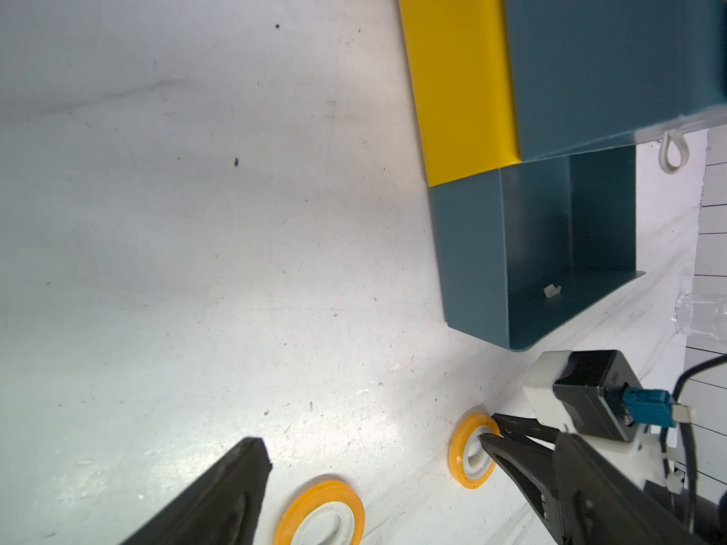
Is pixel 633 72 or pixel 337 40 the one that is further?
pixel 337 40

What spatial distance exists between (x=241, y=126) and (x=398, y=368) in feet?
0.543

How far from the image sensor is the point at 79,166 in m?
0.134

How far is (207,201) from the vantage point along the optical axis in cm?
15.4

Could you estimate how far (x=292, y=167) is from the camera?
0.559 feet

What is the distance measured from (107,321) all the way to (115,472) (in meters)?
0.062

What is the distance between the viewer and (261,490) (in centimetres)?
9.8

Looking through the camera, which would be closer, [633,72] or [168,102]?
[633,72]

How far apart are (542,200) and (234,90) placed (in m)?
0.260

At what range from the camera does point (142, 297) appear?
5.72 inches

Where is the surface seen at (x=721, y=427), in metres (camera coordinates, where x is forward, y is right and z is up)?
(0.492, 0.666, -0.271)

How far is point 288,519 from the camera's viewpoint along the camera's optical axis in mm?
180

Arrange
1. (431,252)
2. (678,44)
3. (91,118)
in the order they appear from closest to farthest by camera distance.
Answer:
(678,44), (91,118), (431,252)

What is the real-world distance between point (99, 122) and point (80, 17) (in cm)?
3.6

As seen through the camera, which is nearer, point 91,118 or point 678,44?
point 678,44

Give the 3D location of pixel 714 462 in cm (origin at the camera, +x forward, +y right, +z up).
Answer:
(49.8, 65.9, -33.4)

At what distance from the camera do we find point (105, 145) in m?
0.136

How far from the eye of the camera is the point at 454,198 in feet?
0.620

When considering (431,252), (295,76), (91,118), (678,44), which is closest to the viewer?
(678,44)

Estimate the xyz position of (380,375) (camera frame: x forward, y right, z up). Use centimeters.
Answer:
(20.7, 1.3, -6.5)

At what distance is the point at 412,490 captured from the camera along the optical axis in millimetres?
227

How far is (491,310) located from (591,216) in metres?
0.189

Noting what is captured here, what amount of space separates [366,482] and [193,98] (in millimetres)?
229
